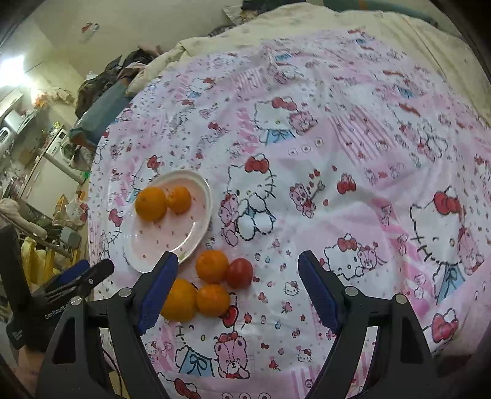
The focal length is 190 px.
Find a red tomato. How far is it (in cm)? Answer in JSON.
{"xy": [239, 272], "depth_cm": 21.0}
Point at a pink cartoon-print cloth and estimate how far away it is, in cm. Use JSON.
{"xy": [328, 144], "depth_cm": 24.7}
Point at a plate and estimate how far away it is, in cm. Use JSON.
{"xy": [176, 233], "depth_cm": 30.4}
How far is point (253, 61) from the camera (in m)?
0.43
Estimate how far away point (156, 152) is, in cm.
43.2
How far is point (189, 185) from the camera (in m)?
0.33
